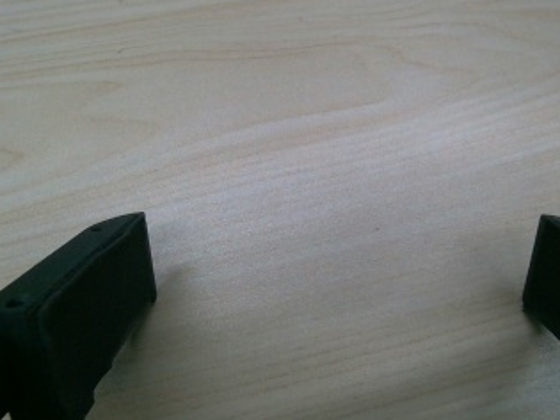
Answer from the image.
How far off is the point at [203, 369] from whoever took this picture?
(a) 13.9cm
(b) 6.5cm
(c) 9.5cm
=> c
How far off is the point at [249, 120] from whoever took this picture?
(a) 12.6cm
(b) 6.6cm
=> a
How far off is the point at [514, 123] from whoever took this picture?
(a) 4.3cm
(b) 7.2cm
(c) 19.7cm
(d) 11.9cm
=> d
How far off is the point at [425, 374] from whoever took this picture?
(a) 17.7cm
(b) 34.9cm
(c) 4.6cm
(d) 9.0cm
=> d
